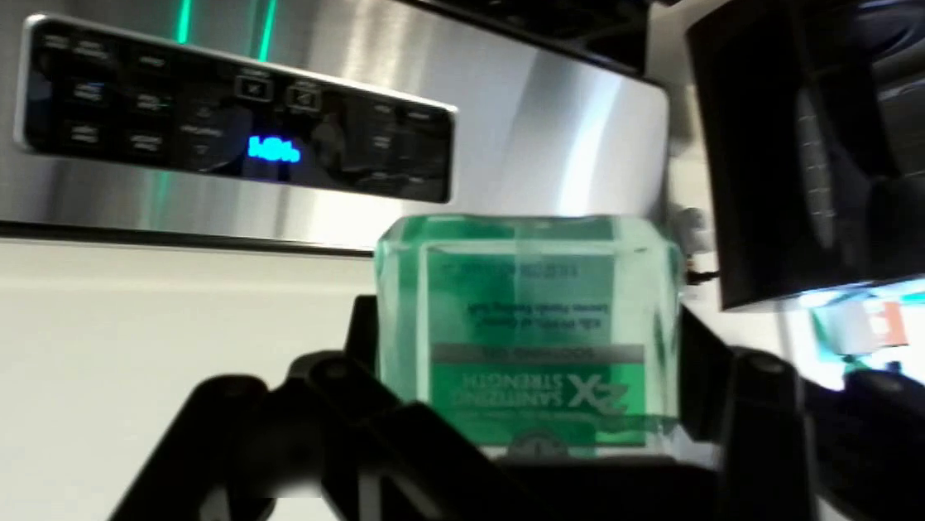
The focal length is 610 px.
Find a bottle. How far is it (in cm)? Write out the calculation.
Location: (529, 301)
Opposite edges: (380, 335), (677, 338)
Size in the image = √((677 − 380)² + (338 − 335)²) = 297 px
Real size ≈ 6.4 cm
Depth = focal length × real size / size in the image = 610 × 6.4 / 297 = 13.1 cm
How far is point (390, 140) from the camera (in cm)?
39.7
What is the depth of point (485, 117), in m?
0.44
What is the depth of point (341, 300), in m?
0.50
